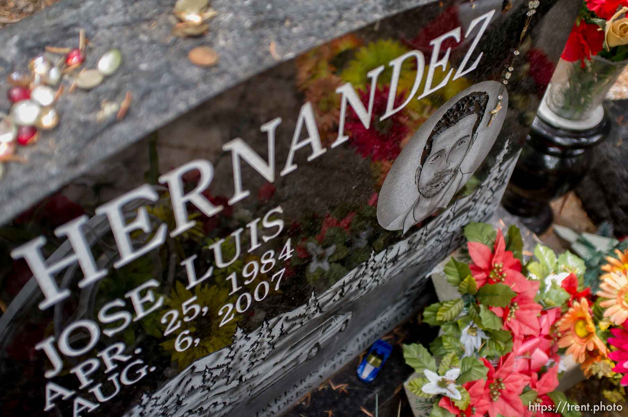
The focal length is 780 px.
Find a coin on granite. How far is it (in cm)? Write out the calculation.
Pixel: (189, 29)
Edges: (172, 30), (208, 28)
Size in pixels = √((208 − 172)² + (30 − 28)²) = 36 px
Actual size ≈ 2.4 cm
Distance from the camera = focal length × actual size / size in pixels = 780 × 2.4 / 36 = 52.0 cm
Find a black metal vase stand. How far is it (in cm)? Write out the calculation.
Pixel: (552, 164)
Edges: (517, 215), (601, 106)
Size in pixels = √((601 − 517)² + (215 − 106)²) = 138 px
Actual size ≈ 17.6 cm
Distance from the camera = focal length × actual size / size in pixels = 780 × 17.6 / 138 = 99.5 cm
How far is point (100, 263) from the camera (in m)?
0.508
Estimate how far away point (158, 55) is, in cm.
49.3
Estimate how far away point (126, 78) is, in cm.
48.5
